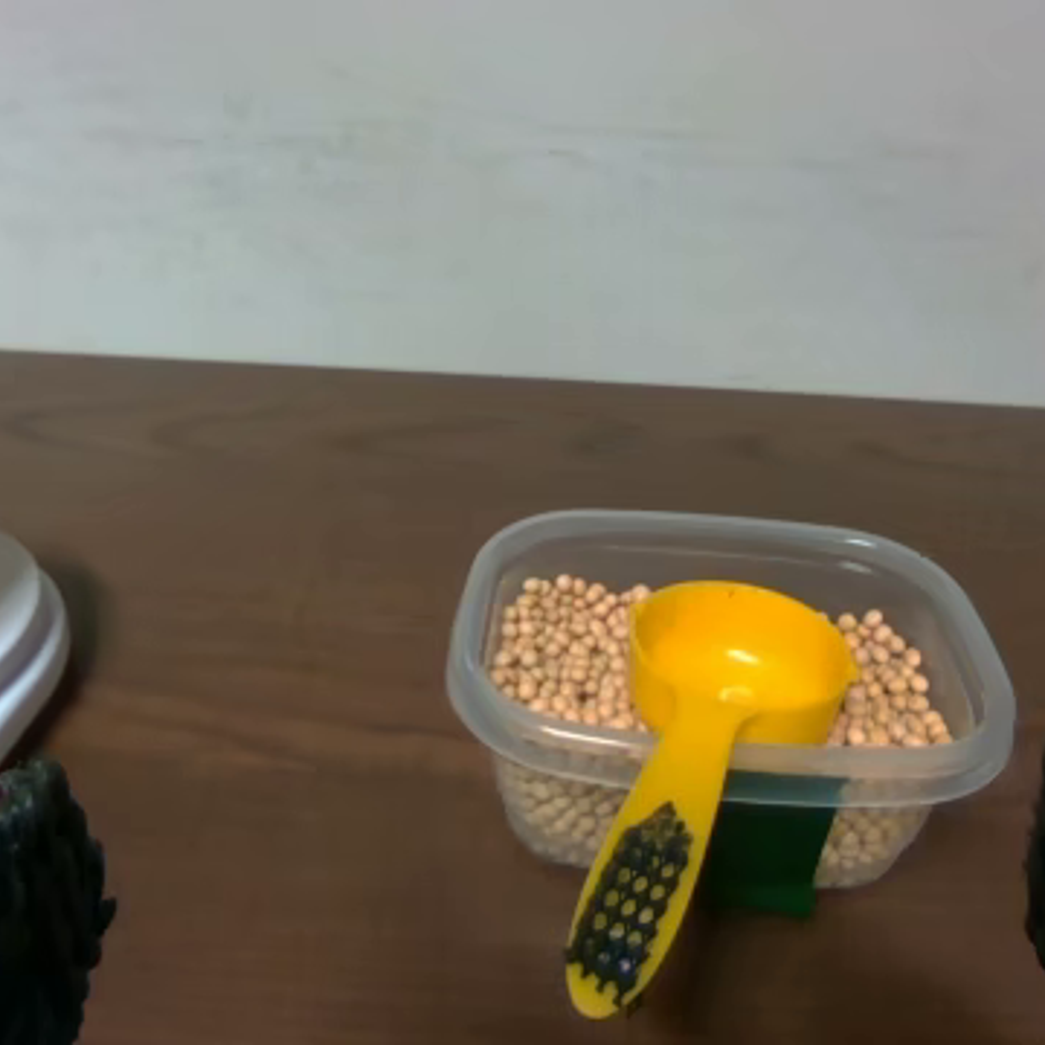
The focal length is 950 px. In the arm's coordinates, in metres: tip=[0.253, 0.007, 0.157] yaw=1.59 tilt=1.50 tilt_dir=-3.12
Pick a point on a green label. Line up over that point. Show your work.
Green label: at (782, 851)
Where the gripper would land: below the picture
Gap right in the picture: about 0.069 m
Gap up in the picture: about 0.120 m
Picture right, in the arm's axes = (cos(yaw), sin(yaw)) = (cos(1.59), sin(1.59)) = (-0.019, 1.000)
Picture up, in the arm's axes = (-sin(yaw), cos(yaw)) = (-1.000, -0.019)
Move = gap right * picture right + gap up * picture up = 0.069 * (-0.019, 1.000) + 0.120 * (-1.000, -0.019) = (-0.121, 0.067) m
Goal = tip + move = (0.253, 0.007) + (-0.121, 0.067) = (0.132, 0.074) m
Distance to move = sqrt((-0.121)^2 + 0.067^2) = 0.138 m
Lined up before the move (within 0.02 m)? 0.138 >= 0.02, so no
